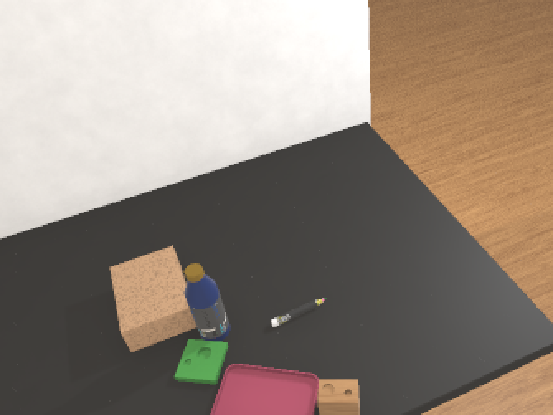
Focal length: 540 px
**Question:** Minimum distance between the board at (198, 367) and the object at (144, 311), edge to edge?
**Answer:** 3 cm.

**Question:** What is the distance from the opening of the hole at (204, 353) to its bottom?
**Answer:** 1 cm.

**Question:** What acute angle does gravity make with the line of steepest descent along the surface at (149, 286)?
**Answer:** 90°.

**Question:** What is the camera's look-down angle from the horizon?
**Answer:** 42°.

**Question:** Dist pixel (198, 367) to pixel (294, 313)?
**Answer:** 19 cm.

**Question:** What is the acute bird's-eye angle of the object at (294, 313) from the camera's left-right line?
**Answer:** 24°.

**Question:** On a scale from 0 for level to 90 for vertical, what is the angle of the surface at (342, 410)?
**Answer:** 89°.

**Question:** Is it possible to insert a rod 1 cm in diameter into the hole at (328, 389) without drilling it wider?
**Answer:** Yes.

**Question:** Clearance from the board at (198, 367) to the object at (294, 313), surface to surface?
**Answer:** 9 cm.

